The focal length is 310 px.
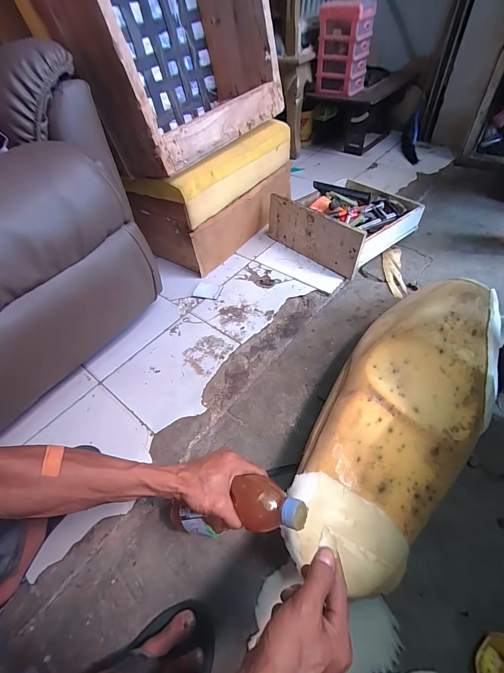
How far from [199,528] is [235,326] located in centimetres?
51.2

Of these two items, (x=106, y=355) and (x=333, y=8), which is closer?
(x=106, y=355)

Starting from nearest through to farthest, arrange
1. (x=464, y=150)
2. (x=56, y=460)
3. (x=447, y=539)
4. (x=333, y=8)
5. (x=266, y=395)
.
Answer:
(x=56, y=460)
(x=447, y=539)
(x=266, y=395)
(x=333, y=8)
(x=464, y=150)

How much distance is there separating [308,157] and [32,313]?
1.43 m

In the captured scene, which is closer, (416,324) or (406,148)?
(416,324)

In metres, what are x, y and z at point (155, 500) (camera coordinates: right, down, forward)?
(-0.186, 0.315, 0.590)

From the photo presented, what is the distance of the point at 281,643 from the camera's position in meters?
0.27

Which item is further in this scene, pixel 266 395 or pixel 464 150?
pixel 464 150

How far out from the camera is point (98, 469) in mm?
386

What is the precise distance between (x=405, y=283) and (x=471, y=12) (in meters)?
1.34

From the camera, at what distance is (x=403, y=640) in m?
0.43

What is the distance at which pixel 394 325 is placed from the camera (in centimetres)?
64.8

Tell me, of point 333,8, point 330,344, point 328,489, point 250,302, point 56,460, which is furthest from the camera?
point 333,8

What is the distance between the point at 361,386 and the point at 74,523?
1.923 feet

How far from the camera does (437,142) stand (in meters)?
1.43

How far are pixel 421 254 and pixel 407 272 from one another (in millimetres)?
118

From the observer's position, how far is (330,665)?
0.860ft

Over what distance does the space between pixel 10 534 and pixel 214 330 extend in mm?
561

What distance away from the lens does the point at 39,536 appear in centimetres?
53.1

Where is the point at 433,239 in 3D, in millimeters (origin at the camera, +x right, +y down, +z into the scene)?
(622, -333, 1050)

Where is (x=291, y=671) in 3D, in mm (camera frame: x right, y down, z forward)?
(33, 278, 255)

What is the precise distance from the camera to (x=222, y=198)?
2.963ft

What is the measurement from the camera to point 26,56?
0.52 meters
